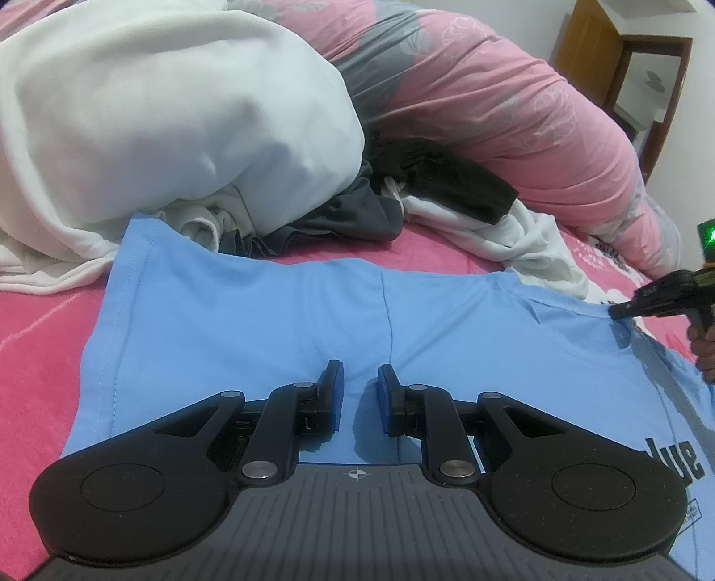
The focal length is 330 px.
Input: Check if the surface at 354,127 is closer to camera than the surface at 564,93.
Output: Yes
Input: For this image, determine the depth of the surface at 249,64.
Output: Approx. 16.0 centimetres
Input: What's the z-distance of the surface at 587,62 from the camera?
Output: Approx. 145.5 centimetres
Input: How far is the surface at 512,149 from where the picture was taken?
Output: Approx. 44.7 centimetres
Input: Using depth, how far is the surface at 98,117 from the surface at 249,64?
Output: Approx. 9.6 centimetres
